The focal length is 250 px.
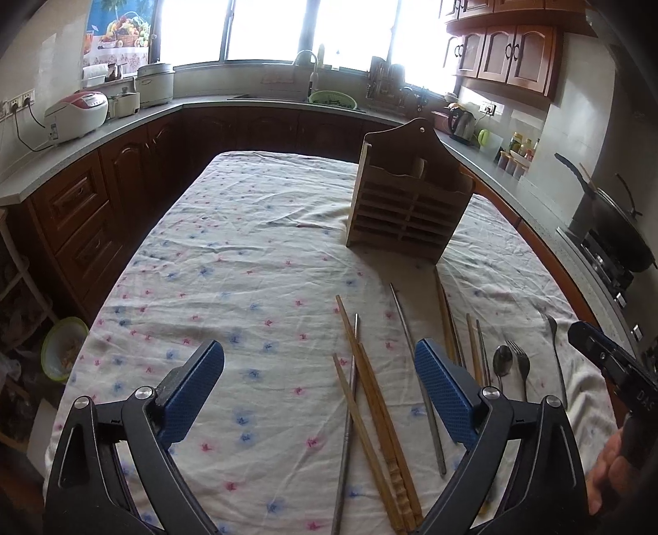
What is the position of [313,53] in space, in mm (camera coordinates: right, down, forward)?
(-18, -1539, 1320)

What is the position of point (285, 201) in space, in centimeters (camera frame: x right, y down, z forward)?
(-5.2, -11.5, 41.2)

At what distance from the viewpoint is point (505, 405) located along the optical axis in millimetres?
56

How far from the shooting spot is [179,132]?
119.4cm

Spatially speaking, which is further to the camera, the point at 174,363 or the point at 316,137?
the point at 316,137

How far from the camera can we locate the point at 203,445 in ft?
0.469

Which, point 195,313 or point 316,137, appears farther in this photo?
point 316,137

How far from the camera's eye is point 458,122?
3.983 feet

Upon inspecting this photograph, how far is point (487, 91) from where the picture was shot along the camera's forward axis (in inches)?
47.01

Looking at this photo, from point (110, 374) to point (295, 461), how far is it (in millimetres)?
179

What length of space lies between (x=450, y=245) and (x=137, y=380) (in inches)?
18.63

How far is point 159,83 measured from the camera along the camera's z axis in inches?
40.06

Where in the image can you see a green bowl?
(60, 347)

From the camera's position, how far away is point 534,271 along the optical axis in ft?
1.275

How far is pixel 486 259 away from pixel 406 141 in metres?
0.258

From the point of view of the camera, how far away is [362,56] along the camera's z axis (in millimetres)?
1437

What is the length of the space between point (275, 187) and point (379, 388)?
14.82 inches
